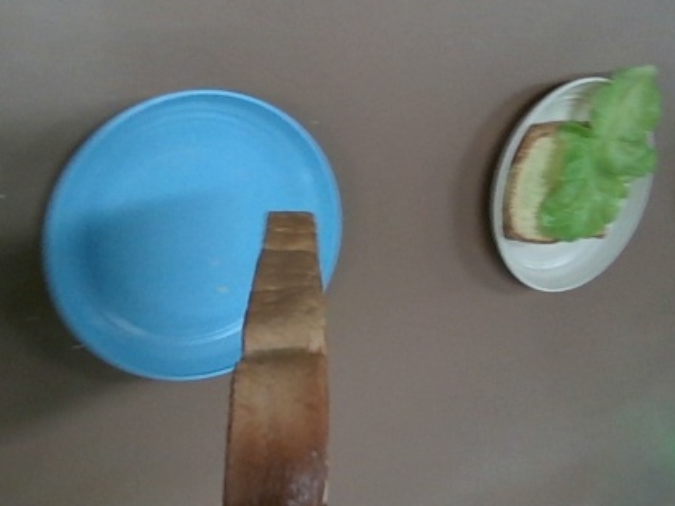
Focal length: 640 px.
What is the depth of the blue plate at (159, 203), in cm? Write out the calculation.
Physical span ≈ 19.9 cm
Edges: (73, 330), (301, 128)
Span in the image = √((301 - 73)² + (330 - 128)²) = 305 px
Distance = focal length × physical span / span in the image = 640 × 19.9 / 305 = 41.8 cm
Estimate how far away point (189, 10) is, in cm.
39.8
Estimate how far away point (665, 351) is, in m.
0.770
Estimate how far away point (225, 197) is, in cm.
44.2
